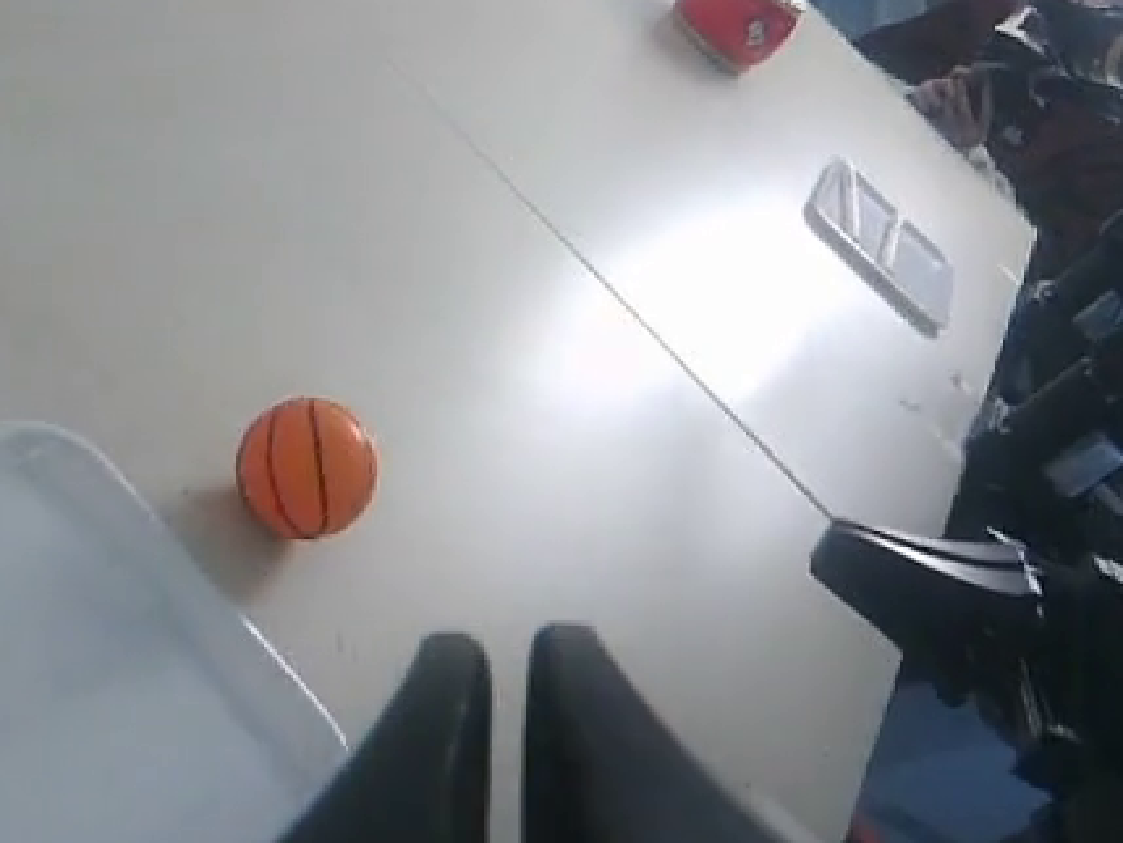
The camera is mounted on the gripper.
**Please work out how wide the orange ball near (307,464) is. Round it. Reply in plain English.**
It measures about 2 inches.

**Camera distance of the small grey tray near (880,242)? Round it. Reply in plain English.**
The camera is 53 inches from the small grey tray near (880,242).

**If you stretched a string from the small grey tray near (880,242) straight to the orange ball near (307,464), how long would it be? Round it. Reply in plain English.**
I get 39 inches.

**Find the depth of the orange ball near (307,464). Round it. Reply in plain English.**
The orange ball near (307,464) sits about 20 inches away.

